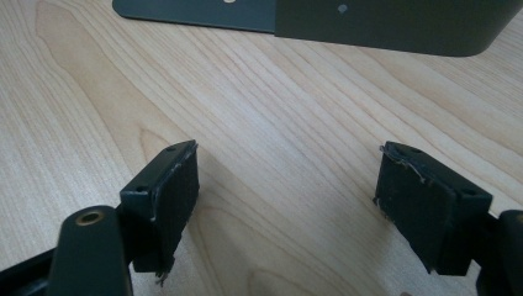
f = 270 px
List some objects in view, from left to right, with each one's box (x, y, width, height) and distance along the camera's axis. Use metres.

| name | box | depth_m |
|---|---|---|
| black metal bracket | [0, 141, 199, 155] | 0.053 |
| black metal bracket | [112, 0, 411, 57] | 0.132 |
| black metal bracket | [374, 142, 149, 153] | 0.068 |

